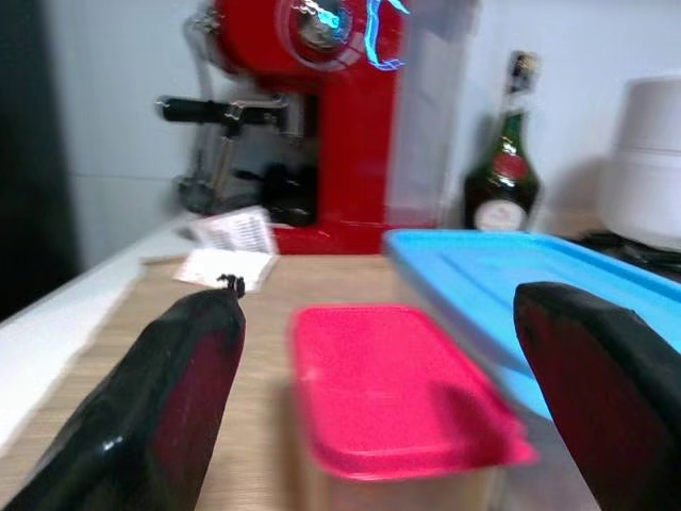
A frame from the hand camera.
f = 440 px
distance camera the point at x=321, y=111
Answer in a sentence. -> It's 0.404 m away.
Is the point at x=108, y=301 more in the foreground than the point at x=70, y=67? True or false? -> true
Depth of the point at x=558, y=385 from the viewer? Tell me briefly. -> About 0.084 m from the camera.
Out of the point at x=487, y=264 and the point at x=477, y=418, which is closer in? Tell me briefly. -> The point at x=477, y=418, I think.
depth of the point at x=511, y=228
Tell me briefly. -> Maybe 0.524 m.
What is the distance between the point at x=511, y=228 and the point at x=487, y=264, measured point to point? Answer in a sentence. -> I'd say 0.322 m.
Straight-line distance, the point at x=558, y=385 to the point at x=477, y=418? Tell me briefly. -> Just about 0.054 m.
